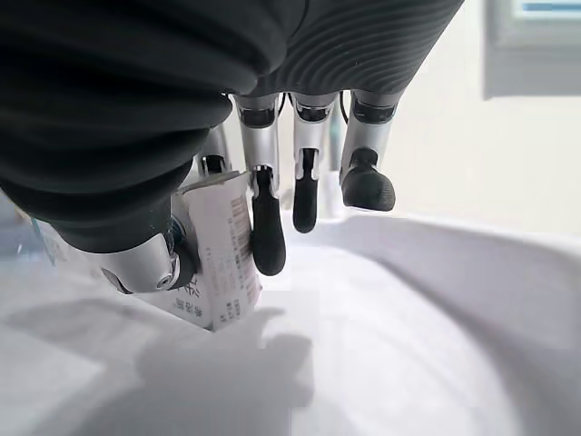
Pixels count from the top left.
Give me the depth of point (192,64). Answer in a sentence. The camera is separated from point (192,64) by 51 millimetres.
